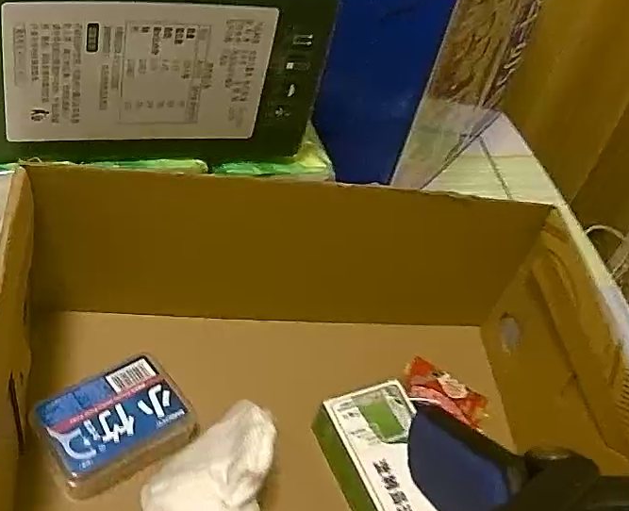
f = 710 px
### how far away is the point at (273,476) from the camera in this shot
Roughly 41.2 centimetres.

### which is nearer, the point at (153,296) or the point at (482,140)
The point at (153,296).

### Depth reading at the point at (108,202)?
Roughly 38.1 centimetres.

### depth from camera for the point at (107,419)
Roughly 37.2 centimetres.

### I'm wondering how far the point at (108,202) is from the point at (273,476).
Roughly 19.0 centimetres.

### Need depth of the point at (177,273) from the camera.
Roughly 43.6 centimetres.

